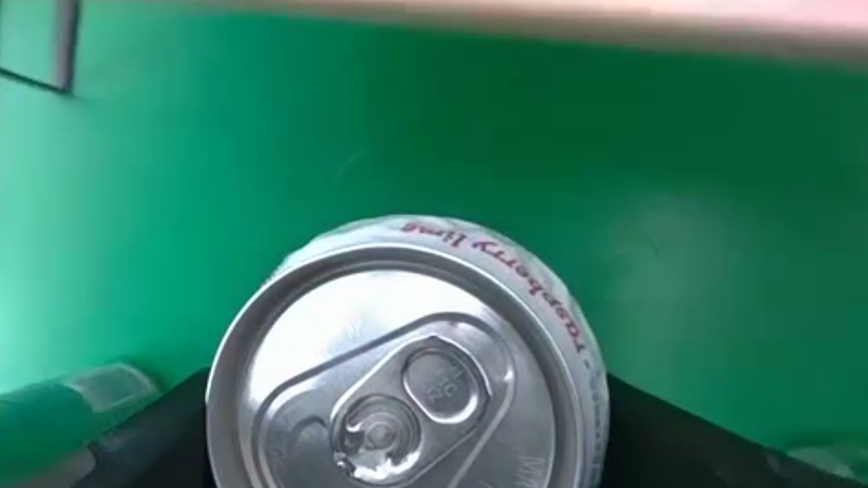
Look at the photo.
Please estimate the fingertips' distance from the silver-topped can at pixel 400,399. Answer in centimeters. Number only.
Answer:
2.9
